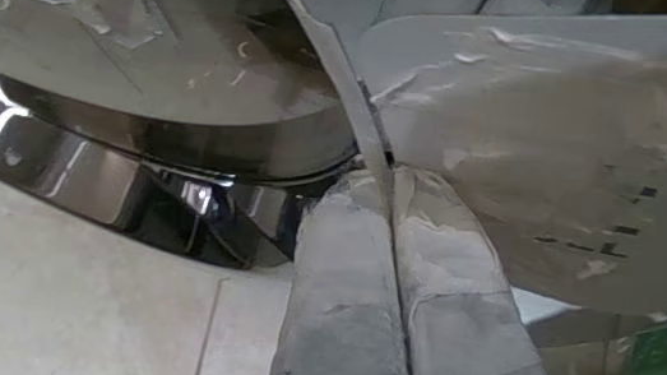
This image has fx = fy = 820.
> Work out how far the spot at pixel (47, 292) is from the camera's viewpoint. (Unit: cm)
It's roughly 78.5 cm from the lens.
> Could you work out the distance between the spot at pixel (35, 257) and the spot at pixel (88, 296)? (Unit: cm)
Estimated: 7.2 cm.
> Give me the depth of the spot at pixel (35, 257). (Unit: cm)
I'd estimate 79.9 cm.
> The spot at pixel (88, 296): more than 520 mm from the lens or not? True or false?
true
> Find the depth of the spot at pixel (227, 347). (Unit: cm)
It's roughly 74.0 cm from the lens.
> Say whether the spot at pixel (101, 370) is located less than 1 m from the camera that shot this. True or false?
true
